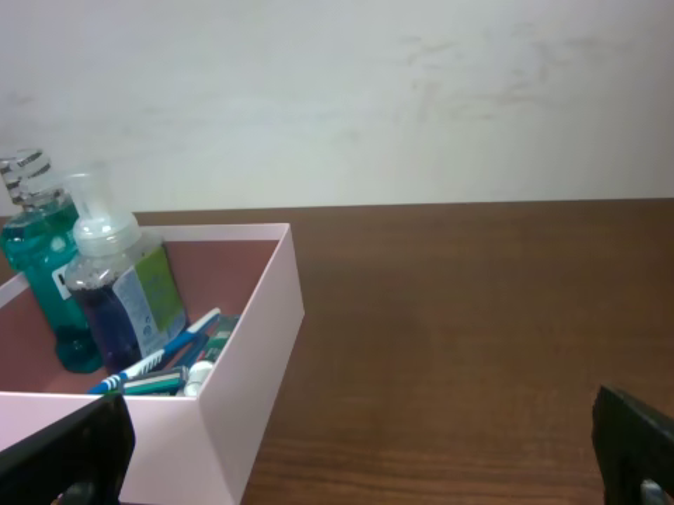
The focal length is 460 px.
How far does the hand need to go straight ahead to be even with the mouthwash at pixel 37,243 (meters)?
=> 0.218 m.
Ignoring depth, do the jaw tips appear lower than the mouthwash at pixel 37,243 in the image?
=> Yes.
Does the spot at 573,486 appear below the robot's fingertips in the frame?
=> Yes.
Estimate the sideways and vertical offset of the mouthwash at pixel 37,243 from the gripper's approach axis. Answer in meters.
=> Left by 0.222 m and down by 0.056 m.
